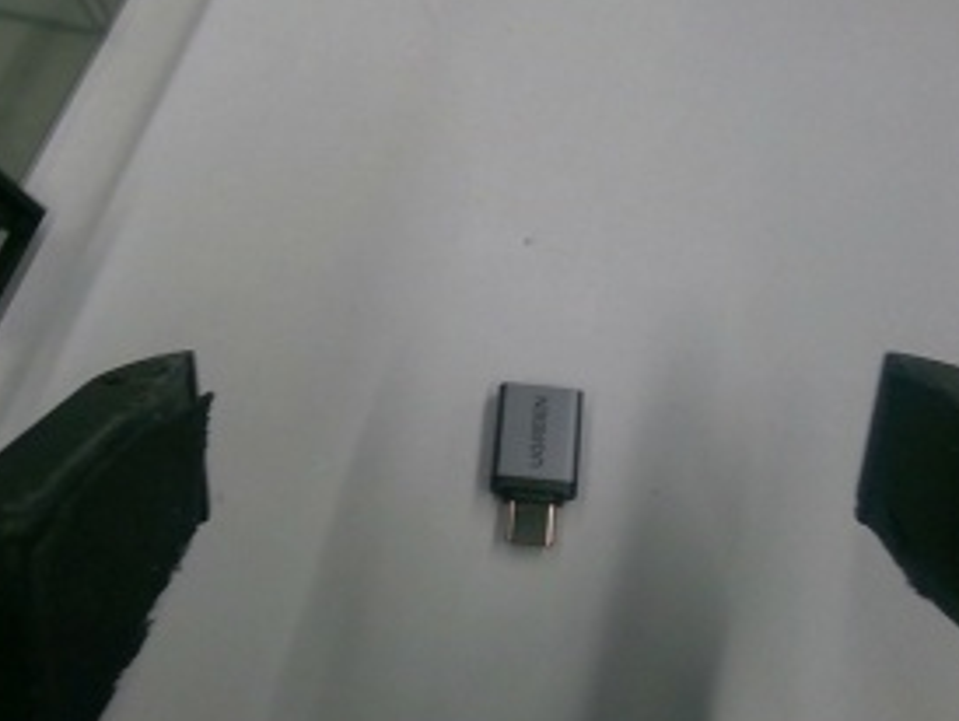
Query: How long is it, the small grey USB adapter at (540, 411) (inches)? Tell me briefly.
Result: Estimated 1.0 inches.
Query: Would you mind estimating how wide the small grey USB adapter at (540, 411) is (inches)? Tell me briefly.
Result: About 0.5 inches across.
